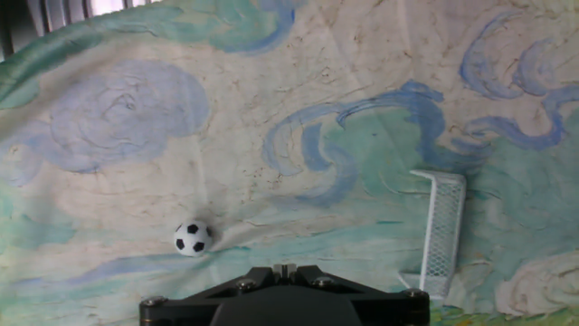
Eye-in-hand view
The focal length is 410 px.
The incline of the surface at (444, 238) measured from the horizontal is 38 deg.
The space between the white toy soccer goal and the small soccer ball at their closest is 187 mm.
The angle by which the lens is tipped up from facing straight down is 5 deg.
